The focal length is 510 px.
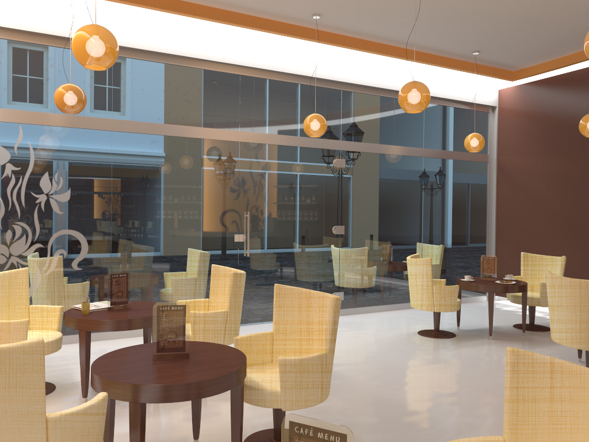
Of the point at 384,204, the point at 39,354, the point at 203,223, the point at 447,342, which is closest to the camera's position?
the point at 39,354

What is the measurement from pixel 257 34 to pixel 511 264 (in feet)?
19.0

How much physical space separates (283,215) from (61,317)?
340 cm

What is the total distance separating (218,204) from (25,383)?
4.78 meters

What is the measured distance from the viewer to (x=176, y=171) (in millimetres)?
6476

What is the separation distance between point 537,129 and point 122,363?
7.85 meters

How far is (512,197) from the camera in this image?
350 inches

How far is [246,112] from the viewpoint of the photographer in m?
6.92

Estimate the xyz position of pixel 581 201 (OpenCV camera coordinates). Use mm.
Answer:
(4377, -294, 7787)

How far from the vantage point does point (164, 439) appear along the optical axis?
3.44 m

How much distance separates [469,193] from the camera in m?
8.97

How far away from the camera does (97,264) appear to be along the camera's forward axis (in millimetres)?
6041

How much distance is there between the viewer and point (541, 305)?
670cm

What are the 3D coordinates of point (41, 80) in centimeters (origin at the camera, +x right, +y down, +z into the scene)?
(-284, -158, 572)

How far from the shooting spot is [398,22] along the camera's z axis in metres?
6.52

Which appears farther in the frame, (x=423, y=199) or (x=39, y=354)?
(x=423, y=199)

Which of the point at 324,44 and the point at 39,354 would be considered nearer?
the point at 39,354

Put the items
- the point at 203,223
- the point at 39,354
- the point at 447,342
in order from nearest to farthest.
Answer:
the point at 39,354 → the point at 447,342 → the point at 203,223

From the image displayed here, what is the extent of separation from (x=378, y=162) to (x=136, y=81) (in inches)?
149

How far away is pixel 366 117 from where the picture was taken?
7.88 metres

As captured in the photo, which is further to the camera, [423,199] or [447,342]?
[423,199]

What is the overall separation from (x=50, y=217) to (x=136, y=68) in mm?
2041

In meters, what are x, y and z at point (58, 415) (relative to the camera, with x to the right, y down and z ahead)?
(-1.00, 0.82, 2.16)
